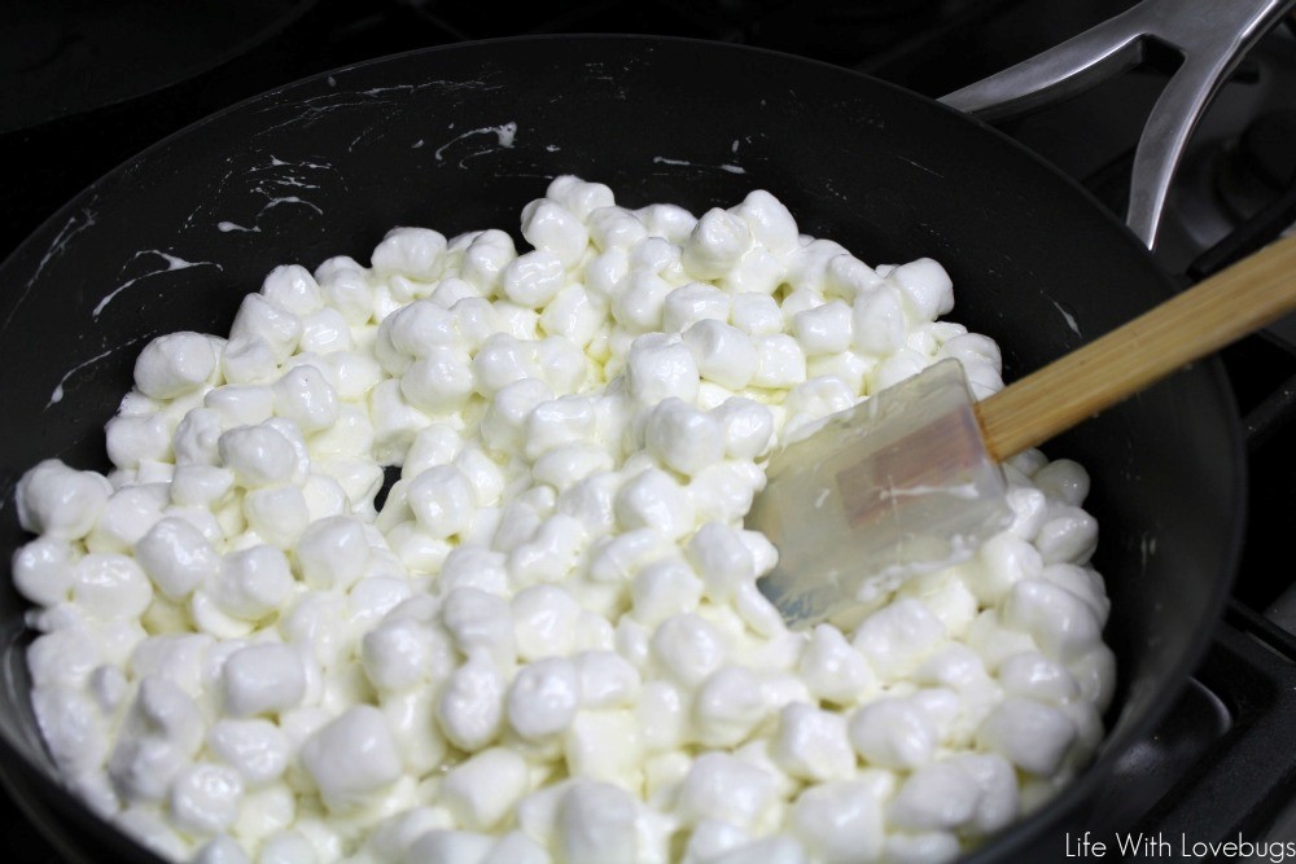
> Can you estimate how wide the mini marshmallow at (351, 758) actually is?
0.5 inches, roughly.
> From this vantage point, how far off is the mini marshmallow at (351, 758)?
Close to 9.9 inches.
